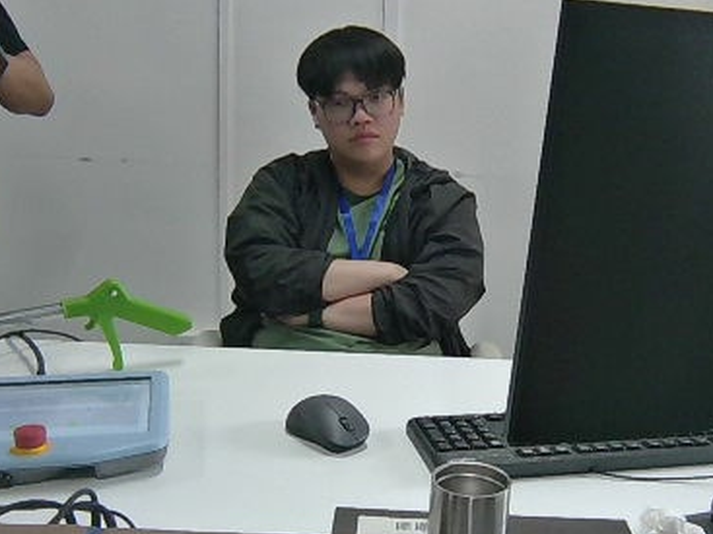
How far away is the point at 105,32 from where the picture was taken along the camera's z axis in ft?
8.011

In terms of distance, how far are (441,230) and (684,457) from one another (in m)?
0.769

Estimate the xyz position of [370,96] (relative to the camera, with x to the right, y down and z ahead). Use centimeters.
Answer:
(2.4, -29.3, 156.4)

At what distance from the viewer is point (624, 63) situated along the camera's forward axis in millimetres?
584

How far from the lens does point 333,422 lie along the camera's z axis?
3.166ft

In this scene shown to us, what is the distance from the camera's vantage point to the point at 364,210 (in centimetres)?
168.1

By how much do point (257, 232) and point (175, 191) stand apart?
960 mm

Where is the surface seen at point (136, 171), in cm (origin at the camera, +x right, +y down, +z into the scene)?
(-59.5, -25.7, 250.9)

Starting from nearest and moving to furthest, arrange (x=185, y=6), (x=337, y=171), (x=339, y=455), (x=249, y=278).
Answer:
(x=339, y=455), (x=249, y=278), (x=337, y=171), (x=185, y=6)

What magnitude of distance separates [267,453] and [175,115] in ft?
5.550

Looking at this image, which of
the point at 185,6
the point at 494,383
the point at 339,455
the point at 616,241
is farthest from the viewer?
the point at 185,6

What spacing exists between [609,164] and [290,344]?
3.511 ft

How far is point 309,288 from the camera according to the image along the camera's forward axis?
5.102 feet

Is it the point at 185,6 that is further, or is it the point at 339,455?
the point at 185,6

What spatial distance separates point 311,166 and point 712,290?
1.147 m

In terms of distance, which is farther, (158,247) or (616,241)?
(158,247)

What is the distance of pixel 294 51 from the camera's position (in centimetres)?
242.3

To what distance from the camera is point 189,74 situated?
2.451 meters

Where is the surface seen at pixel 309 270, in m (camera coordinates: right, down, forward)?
(-0.080, 0.007, 1.559)

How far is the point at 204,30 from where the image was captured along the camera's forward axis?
2424 millimetres

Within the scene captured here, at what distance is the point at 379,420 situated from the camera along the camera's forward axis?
103.7 centimetres

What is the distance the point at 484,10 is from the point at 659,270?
6.155 feet

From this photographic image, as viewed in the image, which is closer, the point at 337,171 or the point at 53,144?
the point at 337,171
